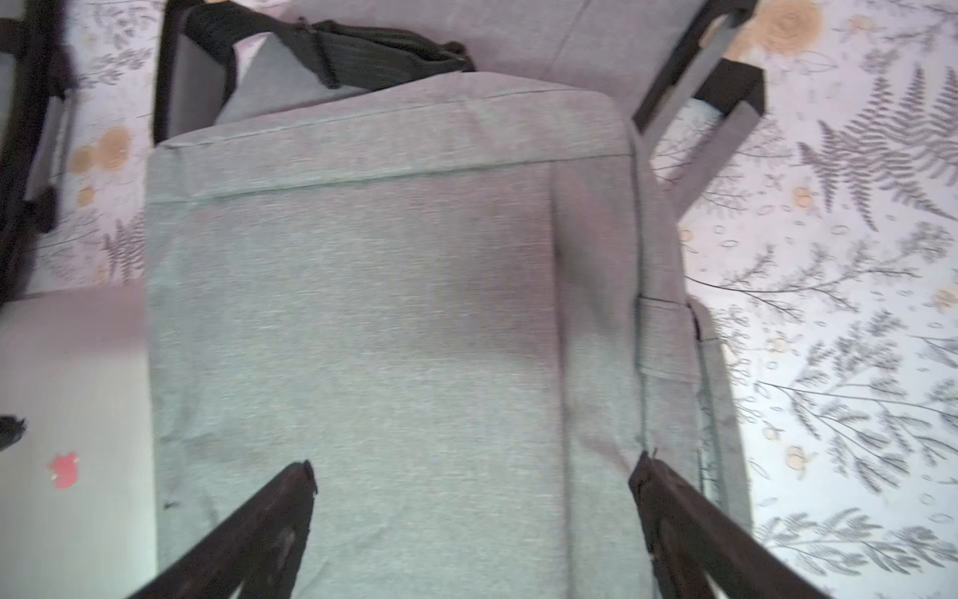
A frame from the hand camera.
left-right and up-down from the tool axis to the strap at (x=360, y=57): 8.0 centimeters to the left; 12.1 centimeters up
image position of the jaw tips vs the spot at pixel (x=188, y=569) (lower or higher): higher
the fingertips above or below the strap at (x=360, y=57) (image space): below
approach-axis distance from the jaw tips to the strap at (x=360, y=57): 21.2 centimeters
